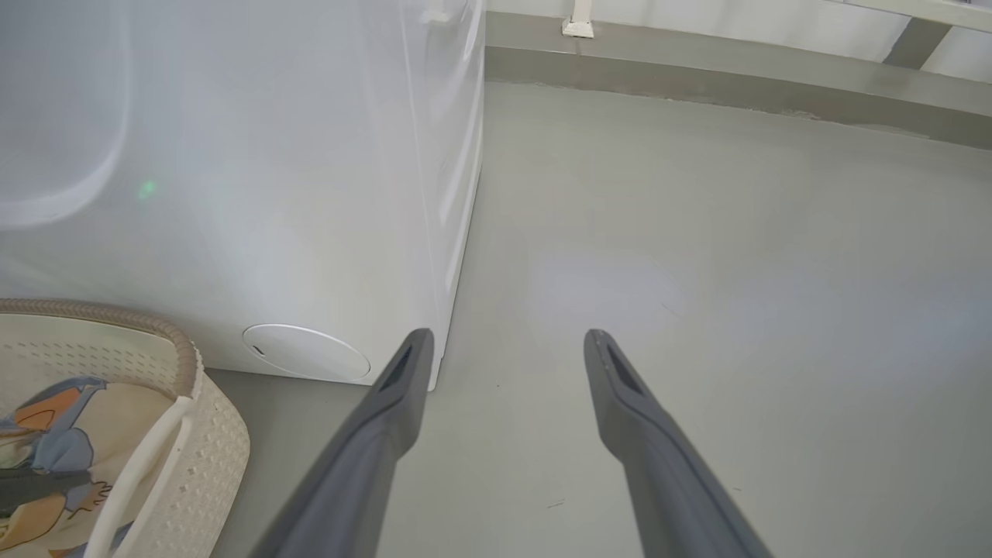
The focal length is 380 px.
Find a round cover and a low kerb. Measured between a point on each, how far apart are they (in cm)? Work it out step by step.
Round cover: pixel (306, 353), depth ≈ 31.2 cm
Low kerb: pixel (697, 77), depth ≈ 78.0 cm
Difference across the image ≈ 75.5 cm
Depth difference = 78.0 − 31.2 = 46.8 cm
Total distance = √(difference across the image² + depth difference²) = √(75.5² + 46.8²) = 88.8 cm
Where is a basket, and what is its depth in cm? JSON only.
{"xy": [210, 442], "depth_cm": 26.4}
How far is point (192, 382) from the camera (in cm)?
23.8
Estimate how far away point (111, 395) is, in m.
0.318
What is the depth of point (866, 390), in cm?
39.3
